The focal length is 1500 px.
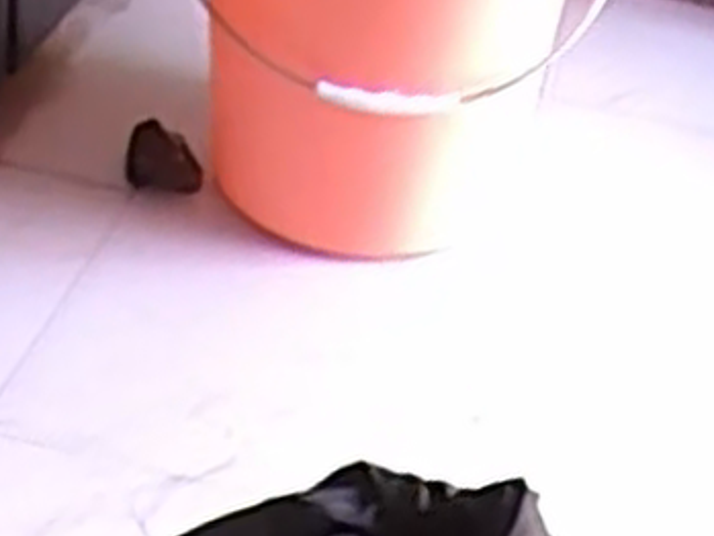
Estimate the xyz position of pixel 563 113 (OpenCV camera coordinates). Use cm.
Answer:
(18.1, -13.5, 130.4)

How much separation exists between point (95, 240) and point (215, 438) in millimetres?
241

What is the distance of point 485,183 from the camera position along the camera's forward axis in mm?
1180

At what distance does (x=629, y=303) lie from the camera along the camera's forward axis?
4.169ft

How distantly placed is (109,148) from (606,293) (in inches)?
17.71

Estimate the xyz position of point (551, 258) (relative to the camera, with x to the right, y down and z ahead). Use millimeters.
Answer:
(157, -7, 1211)

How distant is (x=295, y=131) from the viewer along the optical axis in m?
1.104

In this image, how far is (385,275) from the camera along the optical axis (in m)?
1.157

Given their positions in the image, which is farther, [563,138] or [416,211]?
[563,138]

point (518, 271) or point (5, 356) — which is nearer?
point (5, 356)

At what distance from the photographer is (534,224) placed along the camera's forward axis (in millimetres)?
1213

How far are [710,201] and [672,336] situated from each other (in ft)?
0.456

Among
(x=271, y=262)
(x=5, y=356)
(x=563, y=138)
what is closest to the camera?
(x=5, y=356)

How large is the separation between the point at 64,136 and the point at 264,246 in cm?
22.0

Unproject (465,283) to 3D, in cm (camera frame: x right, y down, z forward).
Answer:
(8.3, 1.2, 115.3)

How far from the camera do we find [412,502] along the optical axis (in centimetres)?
69.9

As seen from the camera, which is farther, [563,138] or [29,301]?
[563,138]

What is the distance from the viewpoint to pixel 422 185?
1162mm

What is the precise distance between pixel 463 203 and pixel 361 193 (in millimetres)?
82

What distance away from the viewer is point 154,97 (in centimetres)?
134.6

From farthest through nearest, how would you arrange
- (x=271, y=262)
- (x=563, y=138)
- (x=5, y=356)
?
(x=563, y=138), (x=271, y=262), (x=5, y=356)

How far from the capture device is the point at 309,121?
3.598ft

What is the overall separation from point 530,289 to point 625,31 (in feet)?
0.902
